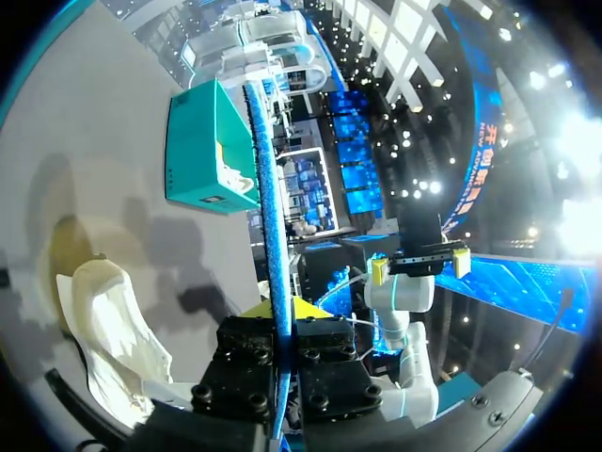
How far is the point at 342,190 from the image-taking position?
6.561m

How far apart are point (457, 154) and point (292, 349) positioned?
542.8 centimetres

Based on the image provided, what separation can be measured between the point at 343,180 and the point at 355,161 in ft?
2.709

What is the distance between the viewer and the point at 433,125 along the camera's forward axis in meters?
3.927

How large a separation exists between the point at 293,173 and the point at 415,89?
16.530 feet

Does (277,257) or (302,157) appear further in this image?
(302,157)

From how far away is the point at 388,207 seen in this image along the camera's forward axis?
20.626 feet

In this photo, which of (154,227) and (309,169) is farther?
(309,169)

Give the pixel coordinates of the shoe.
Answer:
(113, 329)

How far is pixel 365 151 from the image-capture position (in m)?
6.472

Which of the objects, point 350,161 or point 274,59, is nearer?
point 274,59

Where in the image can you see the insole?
(268, 188)

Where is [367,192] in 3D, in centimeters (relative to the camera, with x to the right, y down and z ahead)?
(248.2, -113.0, 647.7)

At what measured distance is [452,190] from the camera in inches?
147.57

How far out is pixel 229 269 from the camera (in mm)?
666

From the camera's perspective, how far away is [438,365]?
374.5cm

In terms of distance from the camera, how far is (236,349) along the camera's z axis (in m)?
0.066

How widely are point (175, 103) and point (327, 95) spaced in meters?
7.860

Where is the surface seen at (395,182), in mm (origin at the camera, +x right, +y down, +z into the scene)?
(3327, -1431, 5899)
